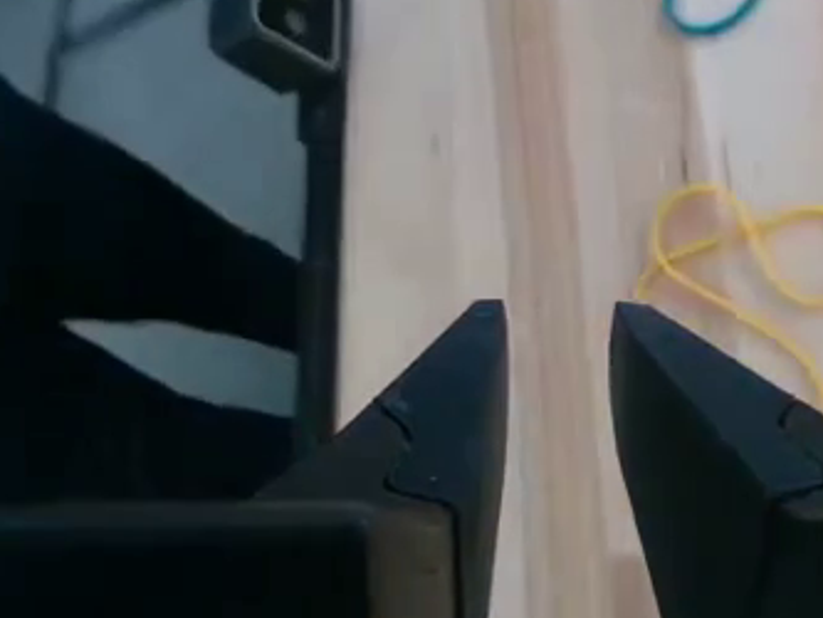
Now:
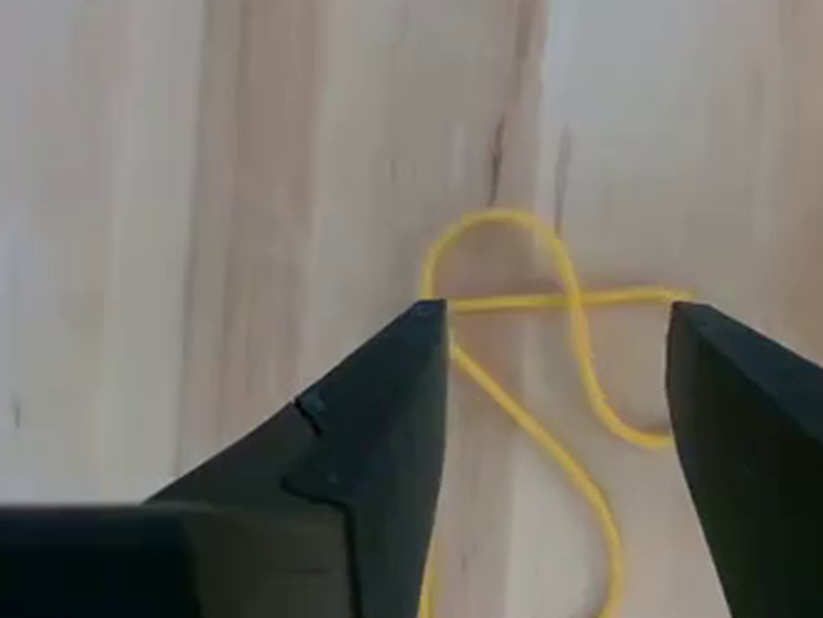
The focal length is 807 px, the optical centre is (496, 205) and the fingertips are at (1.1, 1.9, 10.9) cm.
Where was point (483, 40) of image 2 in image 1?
[661, 104]
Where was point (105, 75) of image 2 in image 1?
[449, 192]
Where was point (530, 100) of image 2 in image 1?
[696, 127]
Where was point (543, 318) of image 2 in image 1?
[733, 245]
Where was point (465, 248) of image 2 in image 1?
[675, 216]
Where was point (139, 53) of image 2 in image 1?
[466, 174]
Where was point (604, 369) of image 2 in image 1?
[782, 268]
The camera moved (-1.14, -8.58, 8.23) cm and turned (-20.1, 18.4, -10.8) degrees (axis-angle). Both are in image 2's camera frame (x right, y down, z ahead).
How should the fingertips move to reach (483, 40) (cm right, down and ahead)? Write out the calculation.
Same point in image 1: (661, 104)
Lens distortion: small
With the camera's turn undone = (661, 104) rotated by (20.1, -18.4, 10.8) degrees = (448, -194)
Disparity in y = -194 − 40 = -234 px
Pixels from centre = -194 − 205 = -399 px
Depth = (focal length × move down − pixels from centre × move ahead) / disparity = (807 × (-8.58) − (-399) × 8.23) / (-234) = (-6924.06 − (-3283.77)) / (-234) = -3640.29 / (-234) = 15.6 cm
Right of the camera = (x − centre x) × depth / focal length = (483 − 496) × 15.6 / 807 = -0.3 cm
Down from the camera = (y − centre y) × depth / focal length = (40 − 205) × 15.6 / 807 = -3.2 cm
Offset = (right, down, depth) − fingertips = (-0.3, -3.2, 15.6) − (1.1, 1.9, 10.9) = (-1.4, -5.1, 4.7) cm
Would closing now pinch that exact spot? no
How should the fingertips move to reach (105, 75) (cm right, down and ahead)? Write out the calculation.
Same point in image 1: (449, 192)
Lens distortion: small
With the camera's turn undone = (449, 192) rotated by (20.1, -18.4, 10.8) degrees = (192, -157)
Disparity in y = -157 − 75 = -232 px
Pixels from centre = -157 − 205 = -362 px
Depth = (focal length × move down − pixels from centre × move ahead) / disparity = (807 × (-8.58) − (-362) × 8.23) / (-232) = (-6924.06 − (-2979.26)) / (-232) = -3944.8 / (-232) = 17.0 cm
Right of the camera = (x − centre x) × depth / focal length = (105 − 496) × 17.0 / 807 = -8.2 cm
Down from the camera = (y − centre y) × depth / focal length = (75 − 205) × 17.0 / 807 = -2.7 cm
Offset = (right, down, depth) − fingertips = (-8.2, -2.7, 17.0) − (1.1, 1.9, 10.9) = (-9.3, -4.6, 6.1) cm
Would closing now pinch that exact spot? no
